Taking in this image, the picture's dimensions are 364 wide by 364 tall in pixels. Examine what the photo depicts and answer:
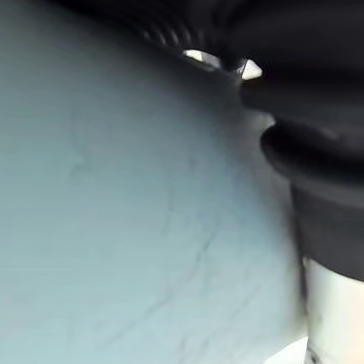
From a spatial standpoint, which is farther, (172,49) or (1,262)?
(172,49)

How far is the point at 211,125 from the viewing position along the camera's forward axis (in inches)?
2.81

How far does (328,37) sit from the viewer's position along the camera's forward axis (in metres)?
0.048

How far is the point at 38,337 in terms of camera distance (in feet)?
0.187

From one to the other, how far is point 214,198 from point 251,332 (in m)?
0.037

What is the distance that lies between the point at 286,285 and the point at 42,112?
0.223ft

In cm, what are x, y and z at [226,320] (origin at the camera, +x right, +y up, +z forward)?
(1.1, -3.3, 7.4)

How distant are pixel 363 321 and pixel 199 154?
54 mm

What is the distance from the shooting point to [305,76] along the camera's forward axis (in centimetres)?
5.3

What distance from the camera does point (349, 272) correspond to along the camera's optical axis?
6.6 centimetres

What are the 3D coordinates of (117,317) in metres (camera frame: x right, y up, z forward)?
(-0.012, -0.026, 0.062)

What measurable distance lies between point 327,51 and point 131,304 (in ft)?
0.191

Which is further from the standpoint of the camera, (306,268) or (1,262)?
(306,268)

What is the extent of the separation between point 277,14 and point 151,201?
1.62 inches

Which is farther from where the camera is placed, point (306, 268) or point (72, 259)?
point (306, 268)

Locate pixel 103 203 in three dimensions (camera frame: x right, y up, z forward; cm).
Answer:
(-1.4, -0.4, 6.0)

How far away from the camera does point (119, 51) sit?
67mm

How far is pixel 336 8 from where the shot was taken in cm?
4.5

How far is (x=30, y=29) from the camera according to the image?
0.061 meters

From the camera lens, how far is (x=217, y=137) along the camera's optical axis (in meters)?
0.072
